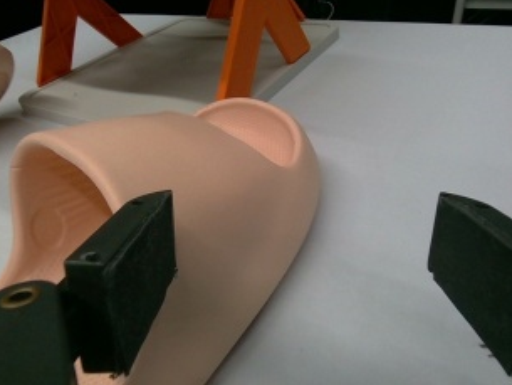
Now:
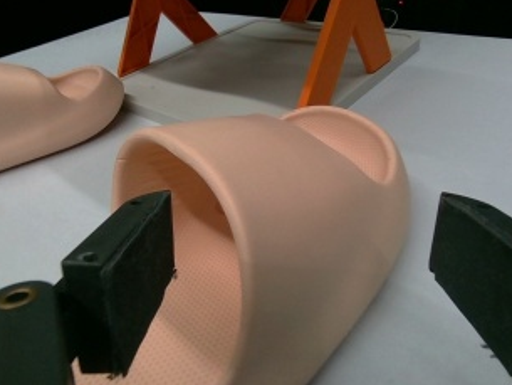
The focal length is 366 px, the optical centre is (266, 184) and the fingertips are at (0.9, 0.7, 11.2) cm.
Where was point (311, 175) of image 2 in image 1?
[208, 165]
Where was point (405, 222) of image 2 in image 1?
[313, 201]
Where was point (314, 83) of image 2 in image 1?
[230, 76]
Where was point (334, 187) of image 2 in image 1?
[233, 174]
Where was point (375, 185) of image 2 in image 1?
[278, 169]
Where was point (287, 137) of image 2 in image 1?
[187, 130]
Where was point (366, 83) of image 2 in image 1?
[287, 73]
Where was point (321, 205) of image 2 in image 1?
[218, 193]
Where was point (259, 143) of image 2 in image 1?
[154, 139]
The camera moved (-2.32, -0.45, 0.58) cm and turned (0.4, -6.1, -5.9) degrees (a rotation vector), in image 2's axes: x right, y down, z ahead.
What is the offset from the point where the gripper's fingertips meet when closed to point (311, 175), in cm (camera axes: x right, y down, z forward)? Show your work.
Match in image 1: (208, 165)
Lens distortion: small
Without the rotation = (208, 165) rotated by (-0.4, 6.1, 5.9) degrees = (249, 164)
Parallax in x = 249 − 311 = -62 px
Pixels from centre = 249 − 266 = -17 px
Depth = (focal length × move right − pixels from centre × move ahead) ÷ parallax = (366 × (-2.32) − (-17) × 0.58) ÷ (-62) = (-849.12 − (-9.86)) ÷ (-62) = -839.26 ÷ (-62) = 13.5 cm
Right of the camera = (x − centre x) × depth ÷ focal length = (311 − 266) × 13.5 ÷ 366 = 1.7 cm
Down from the camera = (y − centre y) × depth ÷ focal length = (175 − 184) × 13.5 ÷ 366 = -0.3 cm
Offset = (right, down, depth) − fingertips = (1.7, -0.3, 13.5) − (0.9, 0.7, 11.2) = (0.8, -1.0, 2.3) cm
If I closed now, would that point be between the fingertips? no
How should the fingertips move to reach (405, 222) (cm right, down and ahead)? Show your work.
Match in image 1: (313, 201)
Lens distortion: small
Without the rotation = (313, 201) rotated by (-0.4, 6.1, 5.9) degrees = (351, 211)
Parallax in x = 351 − 405 = -54 px
Pixels from centre = 351 − 266 = 85 px
Depth = (focal length × move right − pixels from centre × move ahead) ÷ parallax = (366 × (-2.32) − 85 × 0.58) ÷ (-54) = (-849.12 − 49.3) ÷ (-54) = -898.42 ÷ (-54) = 16.6 cm
Right of the camera = (x − centre x) × depth ÷ focal length = (405 − 266) × 16.6 ÷ 366 = 6.3 cm
Down from the camera = (y − centre y) × depth ÷ focal length = (222 − 184) × 16.6 ÷ 366 = 1.7 cm
Offset = (right, down, depth) − fingertips = (6.3, 1.7, 16.6) − (0.9, 0.7, 11.2) = (5.4, 1.0, 5.4) cm
If I closed now, would that point be between the fingertips? no
